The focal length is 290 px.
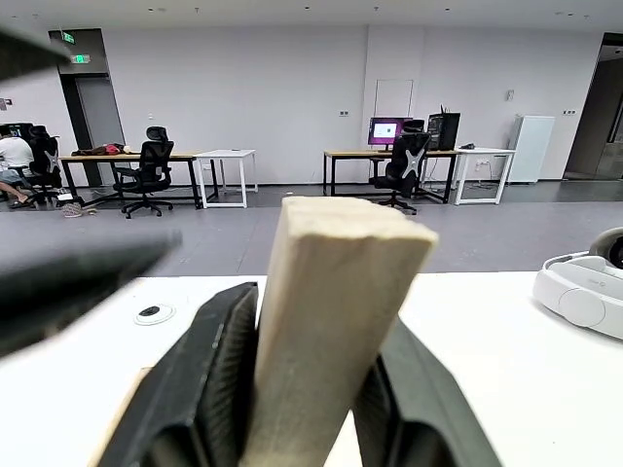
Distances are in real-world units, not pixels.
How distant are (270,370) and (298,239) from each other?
0.094ft

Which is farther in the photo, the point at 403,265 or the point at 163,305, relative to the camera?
the point at 163,305

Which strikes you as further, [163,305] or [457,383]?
[163,305]

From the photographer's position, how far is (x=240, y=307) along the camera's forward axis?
0.071 metres

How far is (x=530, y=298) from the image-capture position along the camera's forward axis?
1.322 ft

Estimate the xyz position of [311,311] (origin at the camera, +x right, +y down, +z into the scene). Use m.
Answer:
(0.001, 0.010, 0.057)

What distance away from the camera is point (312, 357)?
0.061 meters

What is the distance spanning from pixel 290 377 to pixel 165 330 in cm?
33.9

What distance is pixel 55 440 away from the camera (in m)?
0.236

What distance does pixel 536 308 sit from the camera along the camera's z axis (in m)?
0.382

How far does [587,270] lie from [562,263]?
33mm

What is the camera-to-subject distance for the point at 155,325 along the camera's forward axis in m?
0.361

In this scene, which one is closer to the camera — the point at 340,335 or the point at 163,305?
the point at 340,335

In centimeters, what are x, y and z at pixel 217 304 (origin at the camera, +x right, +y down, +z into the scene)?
(-2.2, 1.1, 7.3)

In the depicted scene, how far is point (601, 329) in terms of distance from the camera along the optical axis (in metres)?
0.334

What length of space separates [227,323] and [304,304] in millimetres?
20

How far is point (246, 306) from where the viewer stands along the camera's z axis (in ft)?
0.241

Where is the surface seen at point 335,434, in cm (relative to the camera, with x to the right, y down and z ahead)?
(0.7, 4.3, 7.3)

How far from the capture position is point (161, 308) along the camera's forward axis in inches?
15.27

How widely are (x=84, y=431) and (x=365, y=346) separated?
0.976ft
